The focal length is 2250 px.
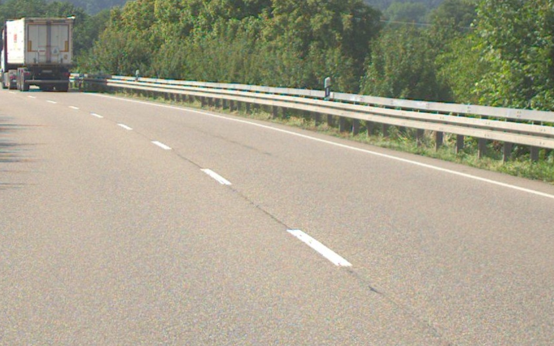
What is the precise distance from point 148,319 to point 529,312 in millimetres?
2419

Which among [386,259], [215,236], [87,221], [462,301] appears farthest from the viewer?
[87,221]

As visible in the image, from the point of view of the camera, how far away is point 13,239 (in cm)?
1932

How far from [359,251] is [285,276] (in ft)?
7.26

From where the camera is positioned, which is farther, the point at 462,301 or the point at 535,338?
the point at 462,301

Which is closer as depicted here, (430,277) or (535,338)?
(535,338)

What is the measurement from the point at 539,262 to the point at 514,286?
1997 millimetres

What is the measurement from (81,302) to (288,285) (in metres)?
1.84

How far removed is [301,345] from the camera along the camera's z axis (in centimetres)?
1231

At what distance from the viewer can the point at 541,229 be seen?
21.1 metres

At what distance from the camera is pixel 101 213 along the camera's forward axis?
74.5ft

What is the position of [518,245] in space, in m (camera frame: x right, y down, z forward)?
(2.03, 0.60, 19.20)

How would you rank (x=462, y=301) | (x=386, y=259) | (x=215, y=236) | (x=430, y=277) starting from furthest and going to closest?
(x=215, y=236) > (x=386, y=259) > (x=430, y=277) > (x=462, y=301)

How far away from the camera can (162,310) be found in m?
13.9

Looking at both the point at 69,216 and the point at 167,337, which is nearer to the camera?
the point at 167,337

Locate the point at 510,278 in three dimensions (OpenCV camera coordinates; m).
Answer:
(1.68, 0.75, 16.34)

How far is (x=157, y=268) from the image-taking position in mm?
16670

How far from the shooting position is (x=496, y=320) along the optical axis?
13.7 meters

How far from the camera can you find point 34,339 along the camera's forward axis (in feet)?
40.8

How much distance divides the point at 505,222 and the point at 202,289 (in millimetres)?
7481

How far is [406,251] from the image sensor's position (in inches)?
728

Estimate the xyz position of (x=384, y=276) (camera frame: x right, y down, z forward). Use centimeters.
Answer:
(77, 73, 1628)

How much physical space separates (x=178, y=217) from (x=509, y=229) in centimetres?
337
